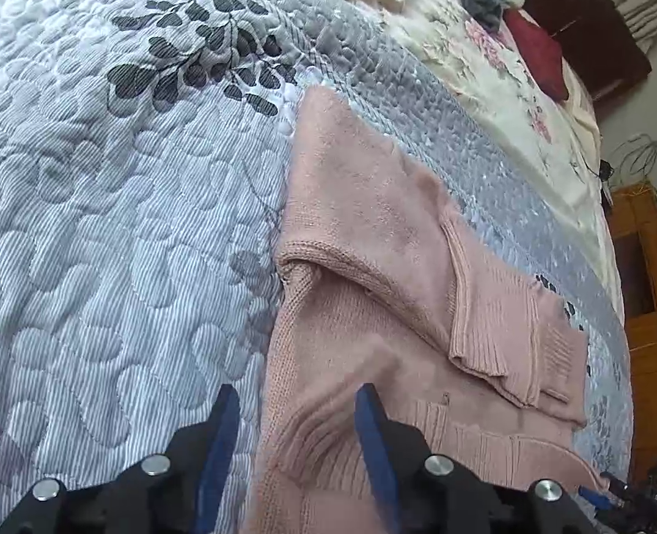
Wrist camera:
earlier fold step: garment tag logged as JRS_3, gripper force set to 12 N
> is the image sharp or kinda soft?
It's a bit soft and grainy, but the main objects are still easy to make out.
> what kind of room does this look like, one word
Bedroom
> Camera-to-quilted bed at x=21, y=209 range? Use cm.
12.5
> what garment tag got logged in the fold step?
The garment tag was logged as JRS_3.
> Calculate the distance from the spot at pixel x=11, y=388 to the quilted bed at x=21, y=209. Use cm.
7.9
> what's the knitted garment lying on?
a quilted bedspread
